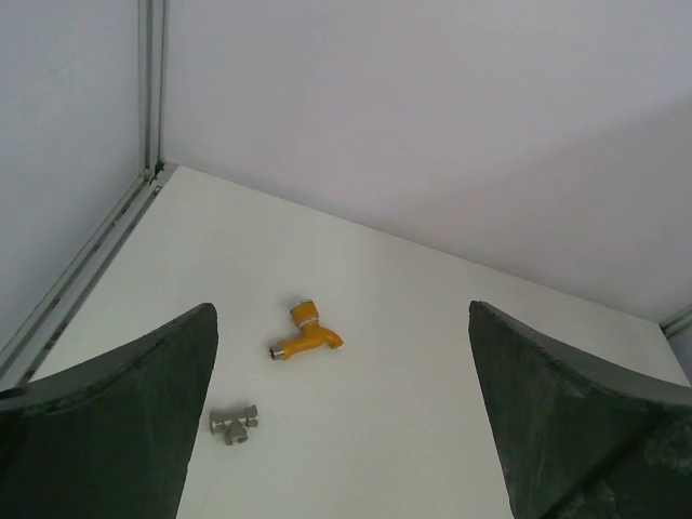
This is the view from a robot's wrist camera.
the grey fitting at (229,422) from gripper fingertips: 40 centimetres.
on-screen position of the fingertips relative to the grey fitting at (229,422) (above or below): Above.
